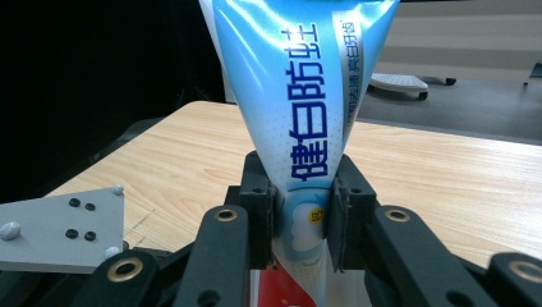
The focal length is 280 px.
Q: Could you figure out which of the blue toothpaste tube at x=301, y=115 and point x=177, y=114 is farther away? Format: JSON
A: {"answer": "point x=177, y=114"}
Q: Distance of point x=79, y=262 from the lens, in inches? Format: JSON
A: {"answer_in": 4}
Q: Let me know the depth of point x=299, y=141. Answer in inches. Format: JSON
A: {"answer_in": 3}
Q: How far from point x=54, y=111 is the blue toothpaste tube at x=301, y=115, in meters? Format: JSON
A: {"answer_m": 1.37}
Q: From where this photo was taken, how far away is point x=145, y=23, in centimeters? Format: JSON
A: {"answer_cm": 133}
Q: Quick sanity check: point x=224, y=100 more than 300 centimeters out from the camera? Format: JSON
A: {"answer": false}
